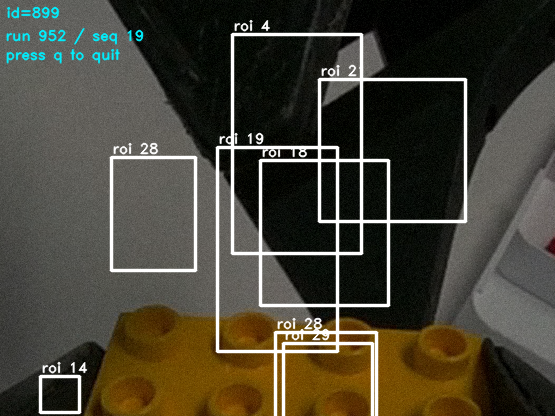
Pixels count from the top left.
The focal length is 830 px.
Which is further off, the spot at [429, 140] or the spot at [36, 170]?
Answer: spot at [36, 170]
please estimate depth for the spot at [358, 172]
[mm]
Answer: 184
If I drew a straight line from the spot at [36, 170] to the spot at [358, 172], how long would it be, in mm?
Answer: 367
